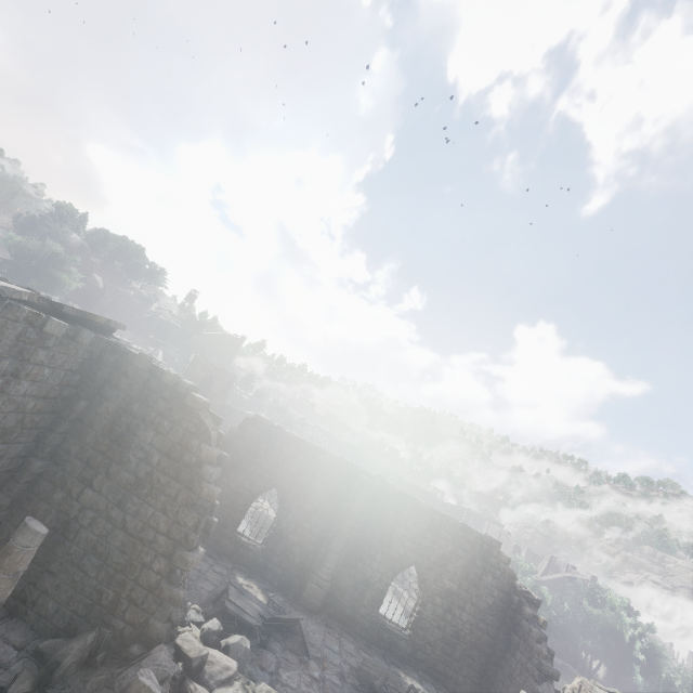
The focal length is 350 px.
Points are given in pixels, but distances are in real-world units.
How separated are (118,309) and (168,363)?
1745cm

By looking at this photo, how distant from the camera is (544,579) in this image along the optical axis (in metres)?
62.3

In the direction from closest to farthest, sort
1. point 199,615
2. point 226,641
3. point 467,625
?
1. point 226,641
2. point 199,615
3. point 467,625

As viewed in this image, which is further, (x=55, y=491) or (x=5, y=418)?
(x=55, y=491)

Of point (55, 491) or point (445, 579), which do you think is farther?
point (445, 579)

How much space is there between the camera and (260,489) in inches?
730

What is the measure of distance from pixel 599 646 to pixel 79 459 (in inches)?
2658

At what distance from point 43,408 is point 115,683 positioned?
672cm

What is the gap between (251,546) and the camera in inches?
703

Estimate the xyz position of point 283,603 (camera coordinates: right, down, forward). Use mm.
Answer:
(-2916, 11840, 15953)

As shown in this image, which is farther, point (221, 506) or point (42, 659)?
point (221, 506)

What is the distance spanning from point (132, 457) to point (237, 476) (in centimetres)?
972

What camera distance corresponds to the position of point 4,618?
8.48 metres

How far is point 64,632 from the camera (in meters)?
8.63

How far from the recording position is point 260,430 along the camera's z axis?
763 inches

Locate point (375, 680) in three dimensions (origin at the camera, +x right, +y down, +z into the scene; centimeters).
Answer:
(107, 1244, 1291)

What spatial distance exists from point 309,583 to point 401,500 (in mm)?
6013

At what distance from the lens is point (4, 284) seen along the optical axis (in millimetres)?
7070

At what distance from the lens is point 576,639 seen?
52562mm

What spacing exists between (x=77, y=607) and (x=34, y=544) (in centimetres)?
360

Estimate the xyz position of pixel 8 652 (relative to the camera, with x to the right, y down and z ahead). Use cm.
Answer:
(-764, 691, 782)

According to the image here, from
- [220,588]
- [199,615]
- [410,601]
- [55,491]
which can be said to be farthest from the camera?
[410,601]

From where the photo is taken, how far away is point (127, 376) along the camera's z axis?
10.5 meters
